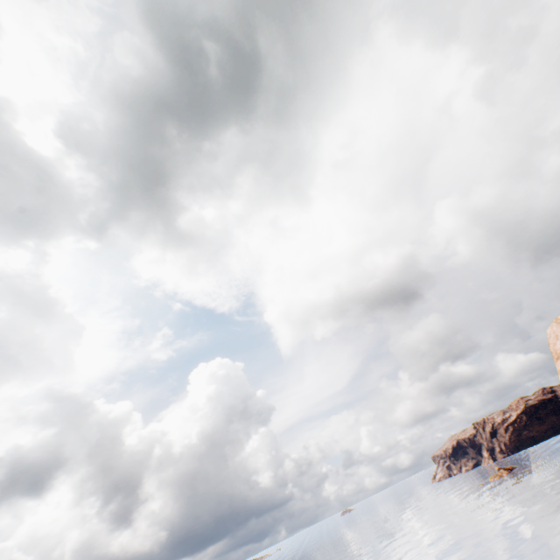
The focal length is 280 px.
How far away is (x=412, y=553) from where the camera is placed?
5406 centimetres

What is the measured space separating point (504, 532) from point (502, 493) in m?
29.6

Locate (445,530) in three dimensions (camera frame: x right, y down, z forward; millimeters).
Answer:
(34310, 51872, 57938)

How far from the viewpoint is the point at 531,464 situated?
7988 centimetres

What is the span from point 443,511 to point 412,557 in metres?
34.1

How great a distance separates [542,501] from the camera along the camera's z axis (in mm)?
46906

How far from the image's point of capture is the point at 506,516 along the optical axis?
48.6 meters

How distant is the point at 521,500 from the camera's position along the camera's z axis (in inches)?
2096

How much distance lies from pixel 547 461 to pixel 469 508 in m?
27.5

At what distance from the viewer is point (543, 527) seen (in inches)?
1484

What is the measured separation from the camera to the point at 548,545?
107ft

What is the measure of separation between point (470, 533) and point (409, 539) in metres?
23.1

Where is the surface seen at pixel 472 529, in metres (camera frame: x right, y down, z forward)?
(34.69, 44.92, 50.34)

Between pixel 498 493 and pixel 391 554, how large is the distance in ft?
95.9

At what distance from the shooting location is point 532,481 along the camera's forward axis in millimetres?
61875

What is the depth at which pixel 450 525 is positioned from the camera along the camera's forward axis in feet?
197

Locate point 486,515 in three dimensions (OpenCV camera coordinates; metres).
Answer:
(40.09, 45.69, 54.25)

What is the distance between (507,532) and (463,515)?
26.3 m

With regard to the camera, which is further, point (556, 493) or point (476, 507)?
point (476, 507)
